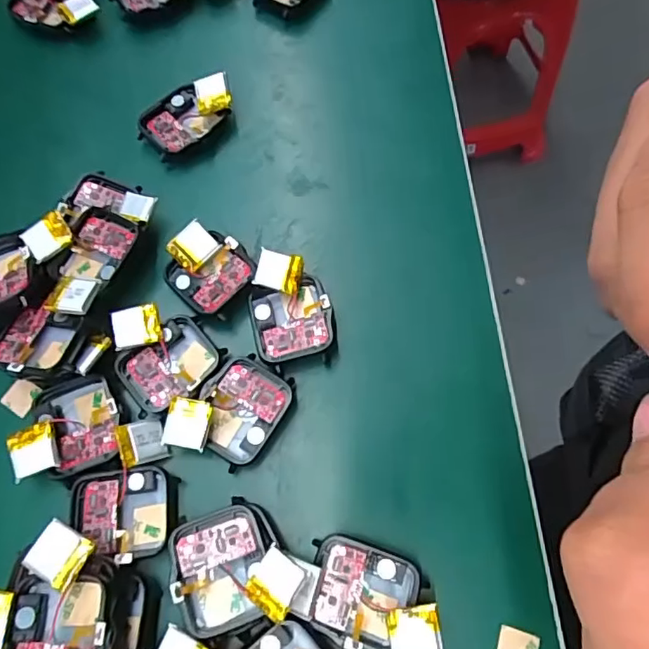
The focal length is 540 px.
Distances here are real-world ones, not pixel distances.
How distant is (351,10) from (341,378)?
23.4cm

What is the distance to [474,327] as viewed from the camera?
0.863 ft

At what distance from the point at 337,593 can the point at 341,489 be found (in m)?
0.042

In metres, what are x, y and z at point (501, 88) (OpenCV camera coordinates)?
(0.428, -0.570, 1.297)

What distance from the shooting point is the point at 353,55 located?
32.4cm

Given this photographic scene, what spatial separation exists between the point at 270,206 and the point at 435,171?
92 millimetres

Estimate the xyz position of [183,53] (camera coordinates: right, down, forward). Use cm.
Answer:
(-8.8, -16.9, 33.6)

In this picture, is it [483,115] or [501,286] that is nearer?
[501,286]

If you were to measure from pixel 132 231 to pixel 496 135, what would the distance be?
0.932 metres

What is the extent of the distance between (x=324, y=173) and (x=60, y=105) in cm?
16.7

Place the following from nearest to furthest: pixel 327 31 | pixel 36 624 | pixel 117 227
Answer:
pixel 36 624
pixel 117 227
pixel 327 31

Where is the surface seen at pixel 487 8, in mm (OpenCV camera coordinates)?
(244, -475, 809)

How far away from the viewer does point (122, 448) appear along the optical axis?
23.6cm

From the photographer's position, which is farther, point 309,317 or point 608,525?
point 309,317

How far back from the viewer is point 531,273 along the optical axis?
1072 millimetres

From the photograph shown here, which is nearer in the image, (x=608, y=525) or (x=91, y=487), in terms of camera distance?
(x=608, y=525)

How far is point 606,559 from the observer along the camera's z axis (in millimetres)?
92

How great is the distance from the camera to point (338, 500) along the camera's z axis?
9.42 inches

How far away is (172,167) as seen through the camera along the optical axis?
11.81 inches

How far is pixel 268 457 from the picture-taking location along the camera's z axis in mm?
243

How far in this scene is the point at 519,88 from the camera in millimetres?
1317

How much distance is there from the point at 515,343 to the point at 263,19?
0.823 m

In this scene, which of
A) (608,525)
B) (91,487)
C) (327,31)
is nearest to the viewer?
(608,525)
